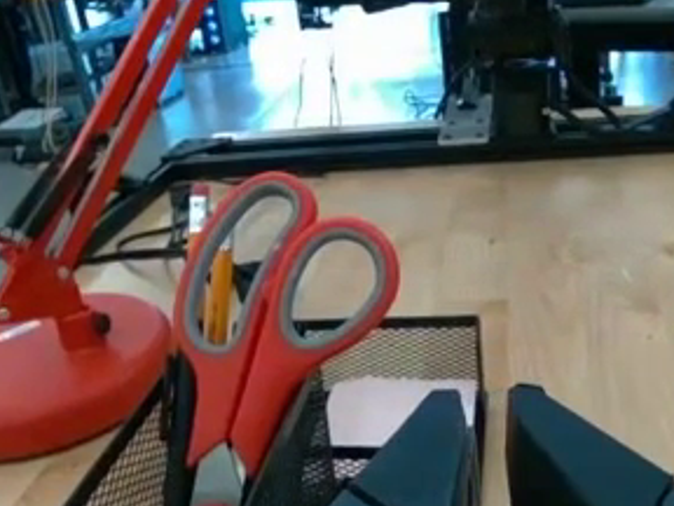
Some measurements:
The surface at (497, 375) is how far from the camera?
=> approx. 412 millimetres
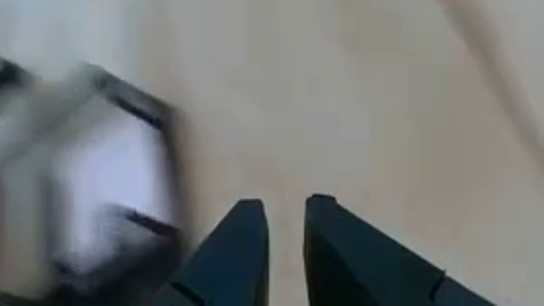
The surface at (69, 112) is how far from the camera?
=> approx. 389 millimetres
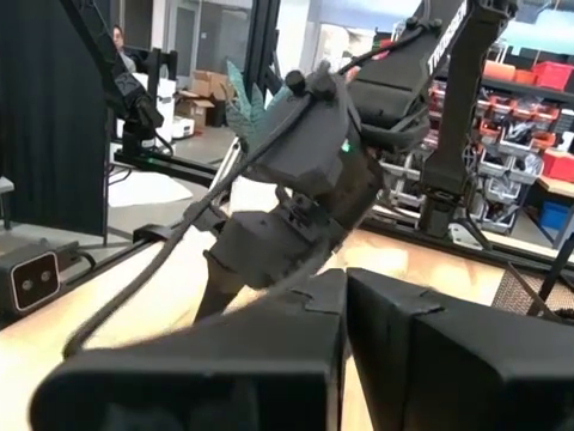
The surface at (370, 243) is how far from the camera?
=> approx. 626 millimetres
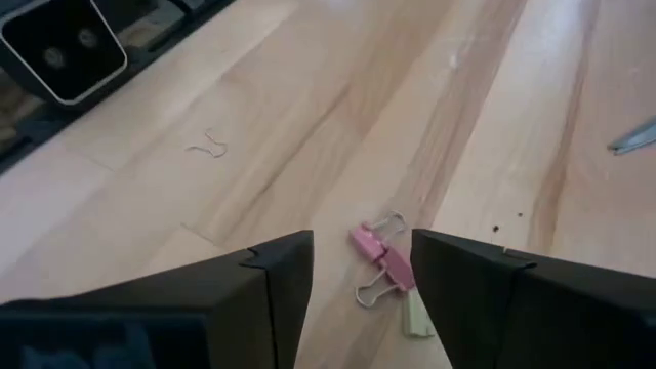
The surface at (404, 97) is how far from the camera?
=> approx. 185 millimetres
